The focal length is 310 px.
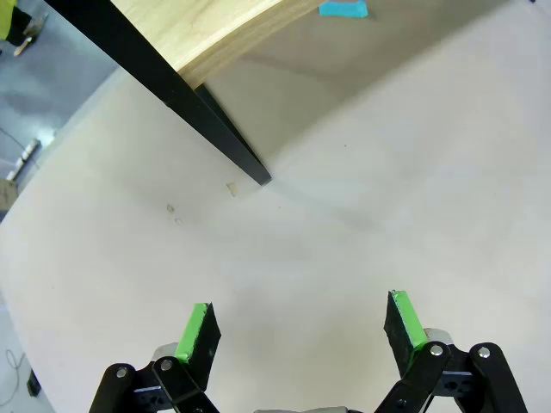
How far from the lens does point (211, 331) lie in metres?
0.13

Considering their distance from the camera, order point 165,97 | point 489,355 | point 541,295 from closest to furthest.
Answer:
point 489,355
point 165,97
point 541,295

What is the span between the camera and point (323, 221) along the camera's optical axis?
0.781ft

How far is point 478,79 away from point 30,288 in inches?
21.21

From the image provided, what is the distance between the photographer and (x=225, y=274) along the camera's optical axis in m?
0.25

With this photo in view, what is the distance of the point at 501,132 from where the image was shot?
0.712ft

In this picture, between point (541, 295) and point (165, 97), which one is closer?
point (165, 97)

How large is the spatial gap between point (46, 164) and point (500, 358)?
440 millimetres

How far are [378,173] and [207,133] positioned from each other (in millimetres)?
148

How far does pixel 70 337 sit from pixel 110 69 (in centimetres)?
163.2

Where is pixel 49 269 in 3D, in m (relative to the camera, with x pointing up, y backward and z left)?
(-0.066, -0.288, 0.263)

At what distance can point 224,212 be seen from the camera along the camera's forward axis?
0.25 metres

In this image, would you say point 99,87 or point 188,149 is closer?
point 188,149

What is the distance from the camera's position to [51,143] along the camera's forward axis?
4.793 ft

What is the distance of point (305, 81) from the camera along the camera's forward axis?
0.26m

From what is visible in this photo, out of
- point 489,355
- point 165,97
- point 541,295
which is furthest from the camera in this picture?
point 541,295

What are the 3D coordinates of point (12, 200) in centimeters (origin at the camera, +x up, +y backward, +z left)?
(7.2, -141.9, 163.1)

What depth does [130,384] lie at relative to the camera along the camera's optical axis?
8.3cm

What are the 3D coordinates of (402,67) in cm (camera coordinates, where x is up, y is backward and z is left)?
(12.8, -24.1, -10.9)

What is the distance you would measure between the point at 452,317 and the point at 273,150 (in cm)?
19.8

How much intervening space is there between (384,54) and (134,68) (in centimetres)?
23.8

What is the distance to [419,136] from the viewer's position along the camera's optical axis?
0.758 feet

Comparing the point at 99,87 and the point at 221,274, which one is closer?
the point at 221,274
